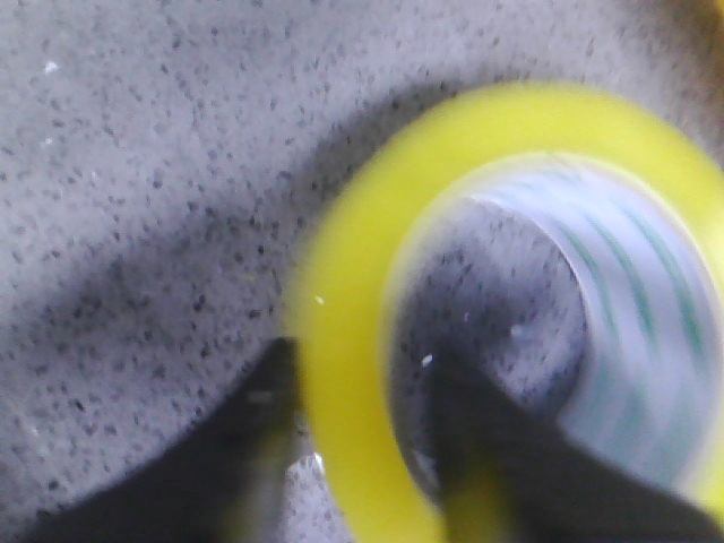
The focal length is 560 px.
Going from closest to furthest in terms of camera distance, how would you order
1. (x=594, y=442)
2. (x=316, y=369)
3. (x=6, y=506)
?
(x=316, y=369) < (x=6, y=506) < (x=594, y=442)

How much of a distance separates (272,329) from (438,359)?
0.046m

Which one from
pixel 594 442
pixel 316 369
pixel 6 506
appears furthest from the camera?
pixel 594 442

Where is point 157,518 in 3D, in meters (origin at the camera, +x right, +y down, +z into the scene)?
(-0.023, 0.030, 0.063)

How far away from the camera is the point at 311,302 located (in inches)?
4.14

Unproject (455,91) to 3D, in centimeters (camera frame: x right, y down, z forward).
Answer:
(2.6, -4.4, 15.6)

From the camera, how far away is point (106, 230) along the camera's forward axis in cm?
13.6

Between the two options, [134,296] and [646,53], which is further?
[646,53]

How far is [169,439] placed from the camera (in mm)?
138

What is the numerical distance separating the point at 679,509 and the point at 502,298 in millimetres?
97

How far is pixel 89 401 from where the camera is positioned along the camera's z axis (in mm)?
134

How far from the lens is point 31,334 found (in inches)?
5.19

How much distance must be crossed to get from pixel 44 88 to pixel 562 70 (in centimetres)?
13.7

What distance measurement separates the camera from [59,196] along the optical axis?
0.439 ft

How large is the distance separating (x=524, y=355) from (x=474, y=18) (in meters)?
0.096

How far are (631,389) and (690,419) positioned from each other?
0.017 m

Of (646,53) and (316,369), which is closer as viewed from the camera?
(316,369)

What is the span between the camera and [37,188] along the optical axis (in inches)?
5.23

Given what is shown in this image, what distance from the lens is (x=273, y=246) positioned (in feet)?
0.473

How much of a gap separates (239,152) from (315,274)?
0.052 metres

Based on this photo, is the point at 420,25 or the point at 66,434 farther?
the point at 420,25

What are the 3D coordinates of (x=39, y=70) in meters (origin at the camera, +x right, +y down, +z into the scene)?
(-0.077, -0.042, 0.133)

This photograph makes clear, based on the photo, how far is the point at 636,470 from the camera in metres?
0.139
